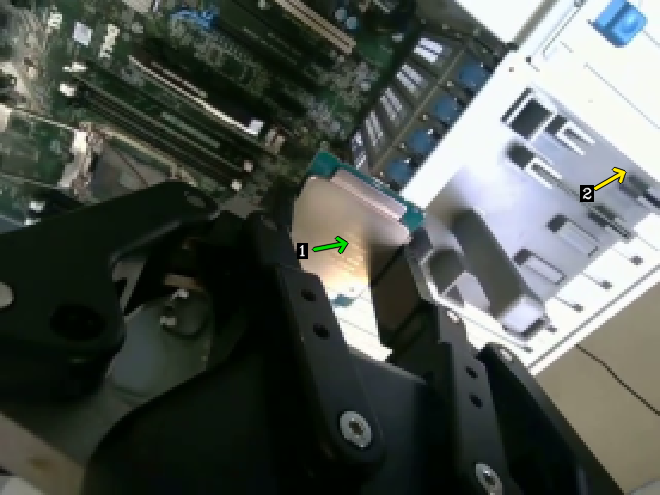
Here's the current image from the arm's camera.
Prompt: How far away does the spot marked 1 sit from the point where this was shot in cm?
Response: 15

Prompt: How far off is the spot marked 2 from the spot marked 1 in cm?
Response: 36

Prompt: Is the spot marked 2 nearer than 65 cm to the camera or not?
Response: yes

